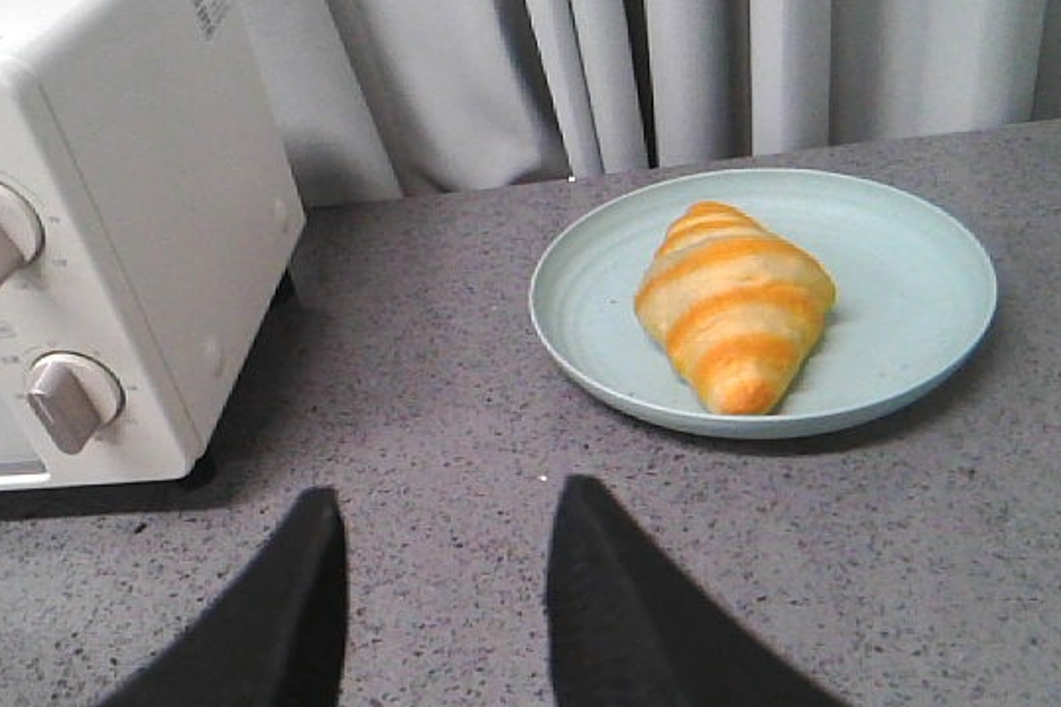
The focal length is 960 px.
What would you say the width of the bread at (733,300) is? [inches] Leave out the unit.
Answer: 3.1
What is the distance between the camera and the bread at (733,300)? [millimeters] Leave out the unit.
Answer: 406
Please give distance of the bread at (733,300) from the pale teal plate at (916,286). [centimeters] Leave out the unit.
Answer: 10.2
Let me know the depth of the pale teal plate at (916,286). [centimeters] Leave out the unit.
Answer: 44.5
